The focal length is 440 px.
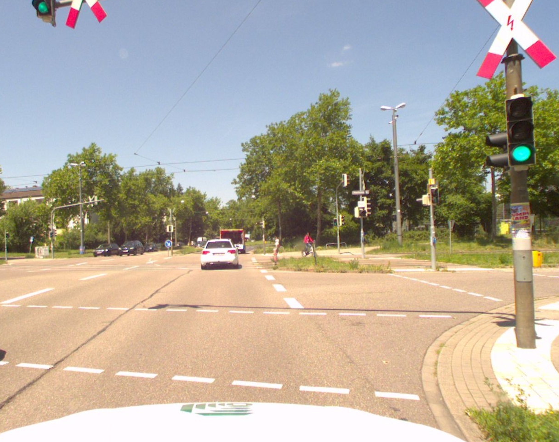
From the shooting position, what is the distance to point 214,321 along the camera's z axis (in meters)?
7.71

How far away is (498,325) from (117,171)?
193ft

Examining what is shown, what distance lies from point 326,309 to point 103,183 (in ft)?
167

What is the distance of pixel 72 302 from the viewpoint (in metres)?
9.99

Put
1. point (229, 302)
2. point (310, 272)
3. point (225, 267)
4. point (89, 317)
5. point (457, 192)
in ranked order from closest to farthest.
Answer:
1. point (89, 317)
2. point (229, 302)
3. point (310, 272)
4. point (225, 267)
5. point (457, 192)

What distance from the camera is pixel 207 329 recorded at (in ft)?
23.2

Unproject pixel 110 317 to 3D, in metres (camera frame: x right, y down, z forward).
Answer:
(-3.26, 1.84, 8.09)

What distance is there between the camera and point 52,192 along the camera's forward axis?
53.8 meters

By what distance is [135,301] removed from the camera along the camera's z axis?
10158 mm

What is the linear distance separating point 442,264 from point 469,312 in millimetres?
12726

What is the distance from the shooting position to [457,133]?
4086cm

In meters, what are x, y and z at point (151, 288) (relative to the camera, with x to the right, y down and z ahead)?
(-3.78, 1.96, 12.53)

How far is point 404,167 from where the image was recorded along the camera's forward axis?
1812 inches

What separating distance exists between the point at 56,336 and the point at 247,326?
3083mm

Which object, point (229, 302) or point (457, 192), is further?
point (457, 192)

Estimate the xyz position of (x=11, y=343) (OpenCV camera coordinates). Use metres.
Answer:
(-4.01, 1.81, 6.06)

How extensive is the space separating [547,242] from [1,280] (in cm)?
3765

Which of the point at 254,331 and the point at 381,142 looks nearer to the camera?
the point at 254,331

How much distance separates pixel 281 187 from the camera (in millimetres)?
43606

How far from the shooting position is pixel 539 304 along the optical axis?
9.07 meters

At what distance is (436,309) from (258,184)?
36.9 metres

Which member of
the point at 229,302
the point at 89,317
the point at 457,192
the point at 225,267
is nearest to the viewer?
the point at 89,317

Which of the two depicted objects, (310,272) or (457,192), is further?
(457,192)
